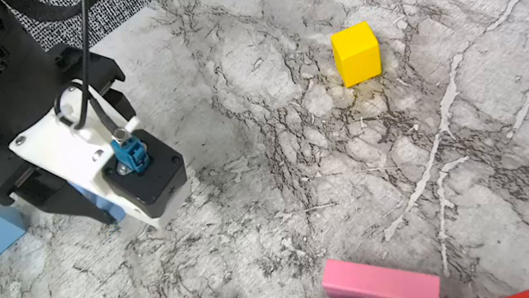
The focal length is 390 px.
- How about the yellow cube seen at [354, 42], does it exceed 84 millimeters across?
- no
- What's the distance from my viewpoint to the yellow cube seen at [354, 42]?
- 307 millimeters
